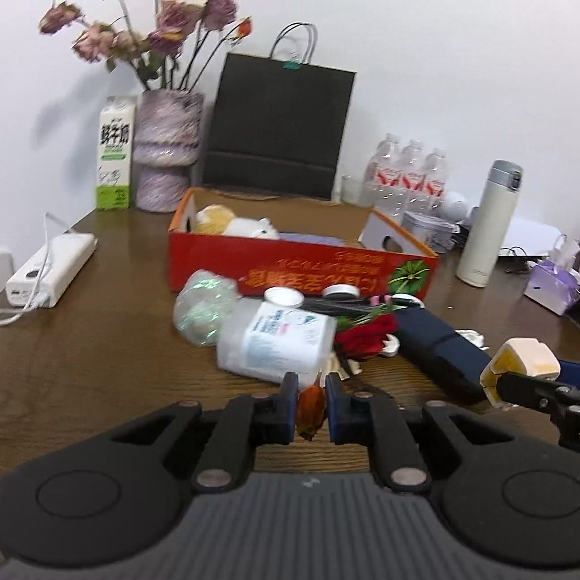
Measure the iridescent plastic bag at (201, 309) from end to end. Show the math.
Physical span ≈ 6.0 cm
Opposite edges: (187, 339), (219, 275)
Apparent span = √((219 − 187)² + (339 − 275)²) = 72 px
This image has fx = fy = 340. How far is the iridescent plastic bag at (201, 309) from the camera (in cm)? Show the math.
Depth = focal length × physical span ÷ apparent span = 340 × 6.0 ÷ 72 = 28.3 cm
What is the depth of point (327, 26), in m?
0.543
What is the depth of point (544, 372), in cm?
17.1
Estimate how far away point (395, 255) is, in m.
0.386
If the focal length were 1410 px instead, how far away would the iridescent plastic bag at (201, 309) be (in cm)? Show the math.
Depth = focal length × physical span ÷ apparent span = 1410 × 6.0 ÷ 72 = 117.5 cm
